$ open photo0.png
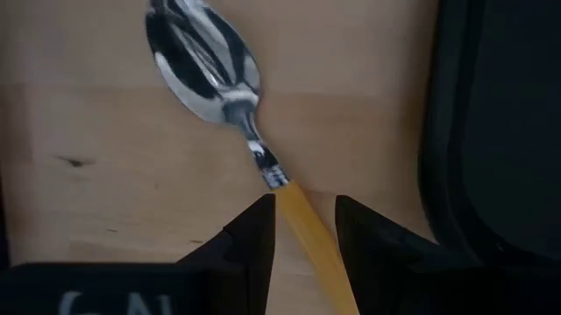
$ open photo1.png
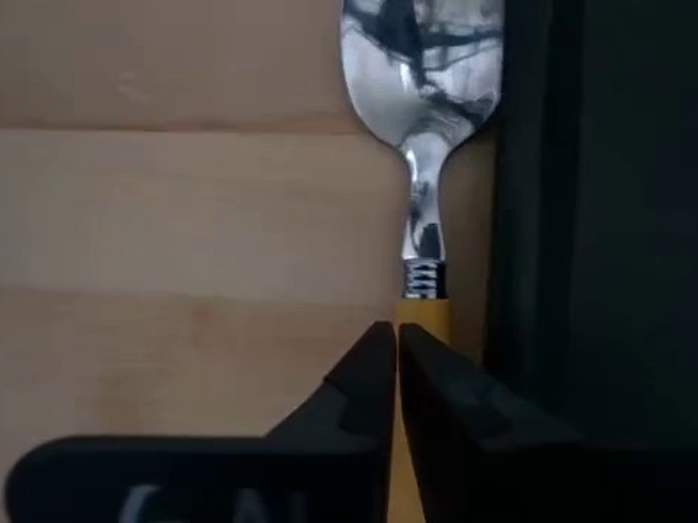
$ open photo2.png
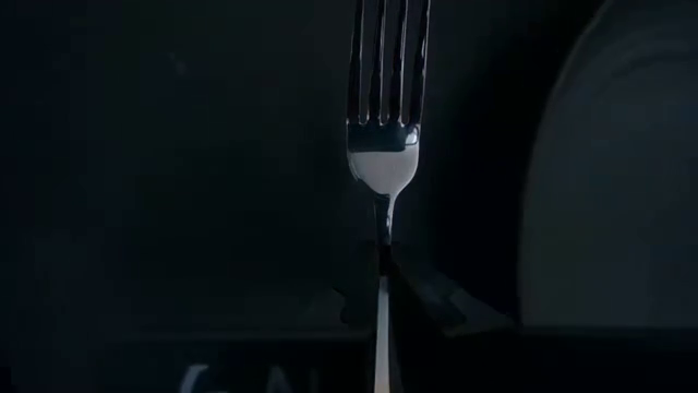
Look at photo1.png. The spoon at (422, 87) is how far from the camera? Estimated at 5.0 inches.
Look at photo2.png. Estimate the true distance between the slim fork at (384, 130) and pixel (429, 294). Around 2.0 inches.
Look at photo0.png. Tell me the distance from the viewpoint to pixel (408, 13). 5.0 inches from the camera.
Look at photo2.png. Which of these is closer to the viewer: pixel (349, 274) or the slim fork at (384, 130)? Closer: pixel (349, 274)
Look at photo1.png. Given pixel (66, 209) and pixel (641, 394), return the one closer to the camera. The closer one is pixel (641, 394).
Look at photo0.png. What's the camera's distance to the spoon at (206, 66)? Close to 5.6 inches.
